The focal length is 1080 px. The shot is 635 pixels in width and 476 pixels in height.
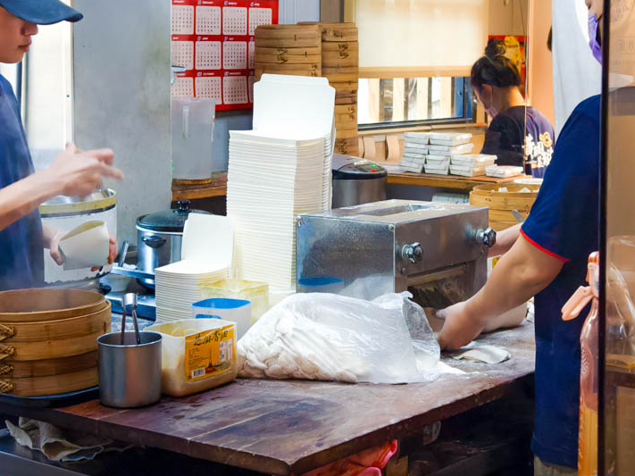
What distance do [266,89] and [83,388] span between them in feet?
3.69

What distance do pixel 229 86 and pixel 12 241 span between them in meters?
3.22

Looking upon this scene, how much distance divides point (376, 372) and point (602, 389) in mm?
1527

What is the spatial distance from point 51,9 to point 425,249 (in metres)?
1.15

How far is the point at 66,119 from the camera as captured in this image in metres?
4.53

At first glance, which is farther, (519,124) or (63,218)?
(519,124)

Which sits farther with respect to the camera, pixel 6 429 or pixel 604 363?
pixel 6 429

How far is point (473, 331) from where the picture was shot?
2842 millimetres

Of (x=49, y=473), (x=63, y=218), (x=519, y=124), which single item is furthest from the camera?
(x=519, y=124)

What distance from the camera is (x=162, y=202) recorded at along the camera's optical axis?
498 centimetres

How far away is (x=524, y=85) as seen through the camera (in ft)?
20.1

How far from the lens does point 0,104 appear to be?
110 inches

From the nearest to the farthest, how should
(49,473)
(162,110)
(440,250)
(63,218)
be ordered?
(49,473) → (440,250) → (63,218) → (162,110)

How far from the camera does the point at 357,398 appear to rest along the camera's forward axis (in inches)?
96.1

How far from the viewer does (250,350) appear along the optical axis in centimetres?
262

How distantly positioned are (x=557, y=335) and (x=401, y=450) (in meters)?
0.45

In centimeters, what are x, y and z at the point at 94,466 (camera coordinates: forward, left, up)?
(243, 49, -50)

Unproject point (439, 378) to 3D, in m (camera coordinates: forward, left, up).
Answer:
(2.61, -0.29, -0.33)

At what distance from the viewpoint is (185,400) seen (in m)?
2.41

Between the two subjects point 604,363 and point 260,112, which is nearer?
point 604,363

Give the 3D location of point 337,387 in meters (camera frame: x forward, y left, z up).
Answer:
(2.55, -0.05, -0.35)

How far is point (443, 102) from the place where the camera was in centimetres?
773

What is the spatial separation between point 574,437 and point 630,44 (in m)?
1.62
